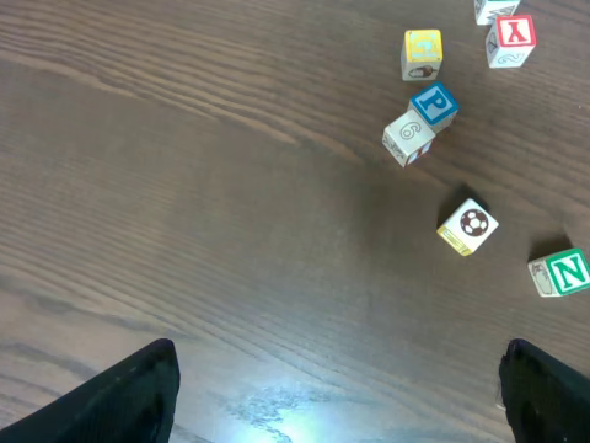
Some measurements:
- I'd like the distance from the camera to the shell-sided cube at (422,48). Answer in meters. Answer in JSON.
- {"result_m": 0.332}
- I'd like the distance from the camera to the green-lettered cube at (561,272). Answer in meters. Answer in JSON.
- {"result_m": 0.291}
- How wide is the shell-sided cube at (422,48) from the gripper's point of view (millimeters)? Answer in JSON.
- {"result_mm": 33}
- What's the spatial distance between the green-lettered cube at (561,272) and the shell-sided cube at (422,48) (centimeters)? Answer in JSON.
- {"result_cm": 20.8}
